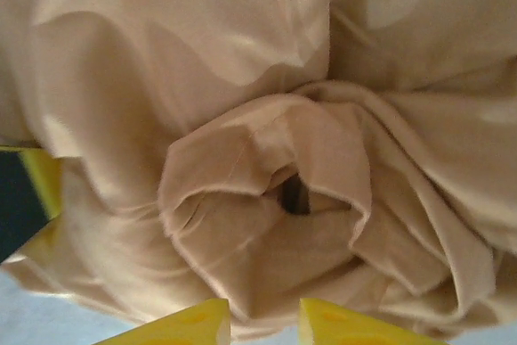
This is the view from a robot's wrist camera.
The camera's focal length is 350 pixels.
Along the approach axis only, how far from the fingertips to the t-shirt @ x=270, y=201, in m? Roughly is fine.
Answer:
0.05 meters
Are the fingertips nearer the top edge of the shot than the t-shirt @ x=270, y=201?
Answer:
No
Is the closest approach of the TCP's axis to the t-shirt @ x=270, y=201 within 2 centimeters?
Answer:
Yes
